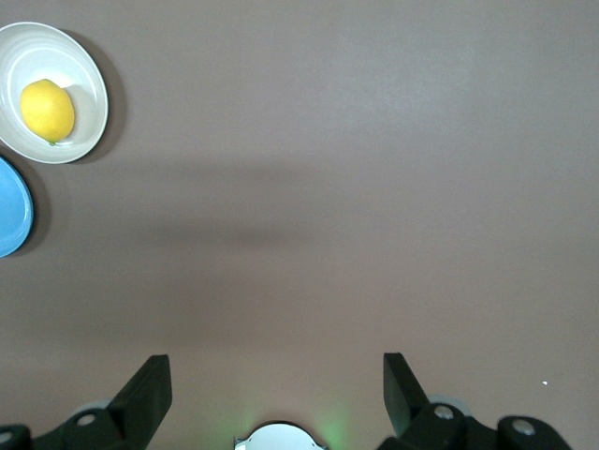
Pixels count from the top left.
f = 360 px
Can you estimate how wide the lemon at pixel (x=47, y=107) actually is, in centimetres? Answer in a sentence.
The true width of the lemon at pixel (x=47, y=107) is 7.1 cm.
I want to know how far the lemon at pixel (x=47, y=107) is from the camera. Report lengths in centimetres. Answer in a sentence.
Measured from the camera, the lemon at pixel (x=47, y=107) is 50.8 cm away.
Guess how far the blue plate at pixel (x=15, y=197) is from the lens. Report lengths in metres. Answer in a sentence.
Seen from the camera, the blue plate at pixel (x=15, y=197) lies at a depth of 0.577 m.
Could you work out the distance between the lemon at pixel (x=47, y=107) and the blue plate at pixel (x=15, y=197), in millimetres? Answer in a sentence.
As the crow flies, the lemon at pixel (x=47, y=107) to the blue plate at pixel (x=15, y=197) is 172 mm.
